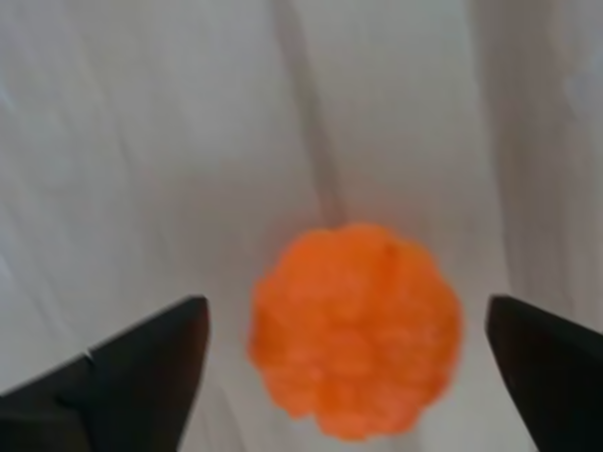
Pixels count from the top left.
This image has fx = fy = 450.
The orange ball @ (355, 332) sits 0.017 metres from the gripper's fingertips.
